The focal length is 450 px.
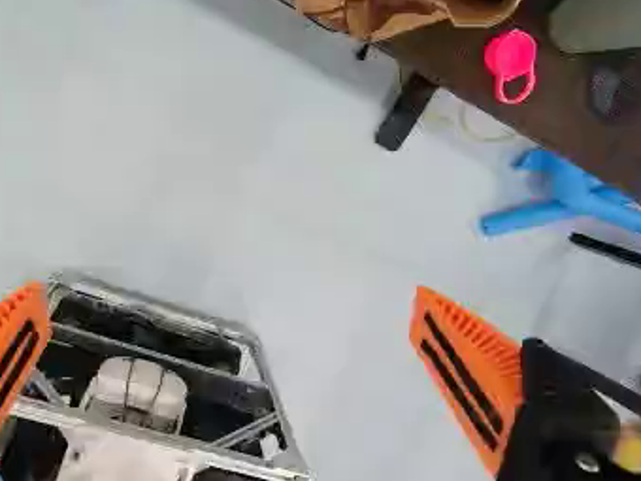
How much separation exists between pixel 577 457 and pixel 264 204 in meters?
1.122

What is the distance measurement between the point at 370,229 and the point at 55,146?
874mm

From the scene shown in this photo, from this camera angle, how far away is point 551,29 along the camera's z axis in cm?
59.5

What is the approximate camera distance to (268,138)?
117.5 centimetres

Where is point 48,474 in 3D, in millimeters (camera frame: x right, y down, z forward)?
(-457, 396, 719)

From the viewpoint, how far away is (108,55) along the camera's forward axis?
39.33 inches

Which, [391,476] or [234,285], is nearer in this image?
[234,285]

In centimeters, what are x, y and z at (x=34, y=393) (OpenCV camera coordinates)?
(-44.2, 24.0, 65.0)

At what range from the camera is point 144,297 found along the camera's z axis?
1.173 meters

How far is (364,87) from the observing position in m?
1.222

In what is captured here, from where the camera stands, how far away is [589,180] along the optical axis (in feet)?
4.298

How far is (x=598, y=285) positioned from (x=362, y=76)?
0.998 metres

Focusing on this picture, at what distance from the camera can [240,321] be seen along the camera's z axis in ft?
4.193

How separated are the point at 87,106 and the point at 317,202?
2.150 ft

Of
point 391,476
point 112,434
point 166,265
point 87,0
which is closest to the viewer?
point 112,434

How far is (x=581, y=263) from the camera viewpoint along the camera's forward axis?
1557mm

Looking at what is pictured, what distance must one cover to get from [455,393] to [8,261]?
1.221 m

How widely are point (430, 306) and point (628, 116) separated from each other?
25.13 inches

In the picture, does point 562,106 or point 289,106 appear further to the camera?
point 289,106

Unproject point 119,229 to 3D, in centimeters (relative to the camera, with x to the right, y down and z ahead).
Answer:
(-52.7, -2.8, 111.3)

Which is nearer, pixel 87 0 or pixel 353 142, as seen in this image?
pixel 87 0

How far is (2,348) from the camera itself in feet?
0.422

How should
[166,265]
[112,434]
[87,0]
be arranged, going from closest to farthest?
[112,434], [87,0], [166,265]
